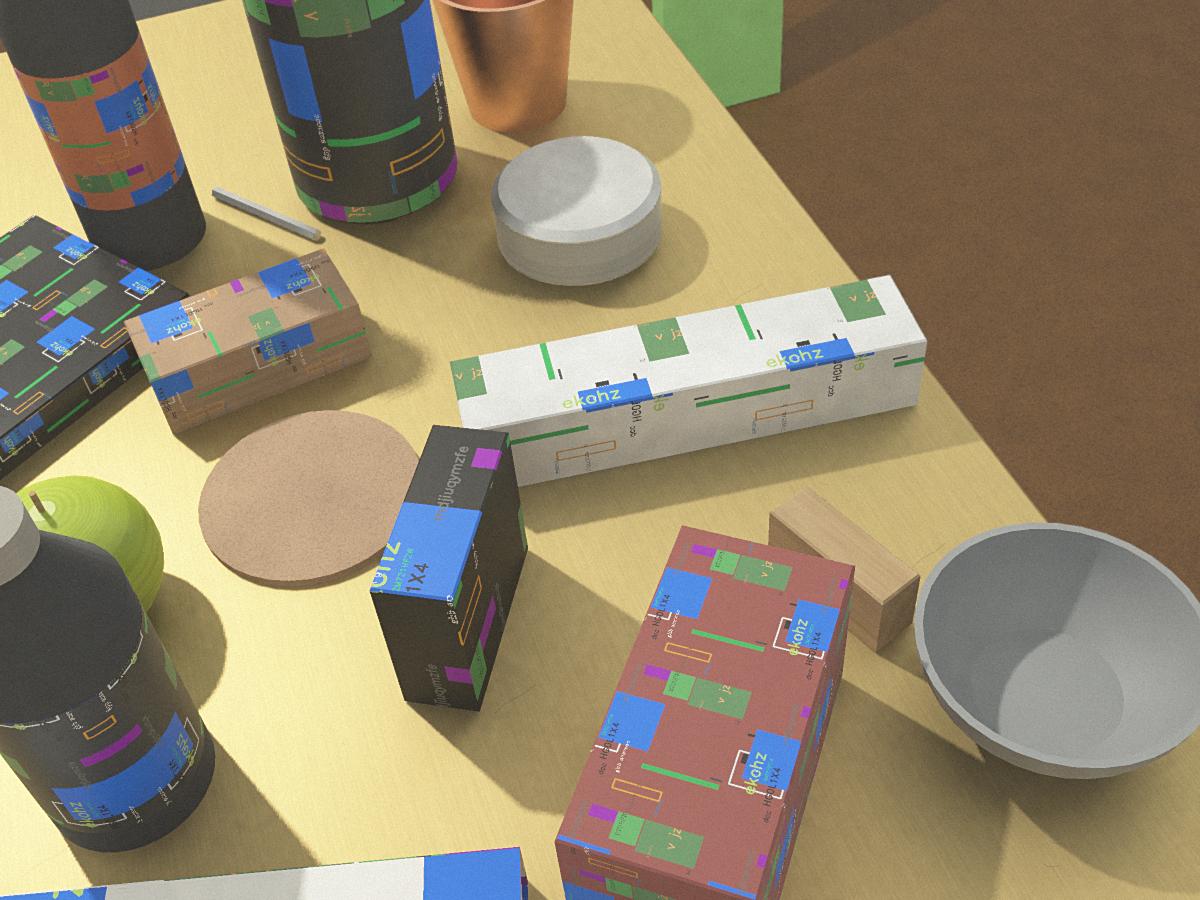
Question: Of the box at pixel (249, 339) and point (819, 521), which one is farther from the camera?
Answer: The box at pixel (249, 339)

Question: the depth at the coaster at pixel (306, 497)? A rough figure will do.
Answer: 589 mm

Question: What's the z-distance of the can at pixel (578, 211) from the camera? A rough figure will do.
Answer: 661 mm

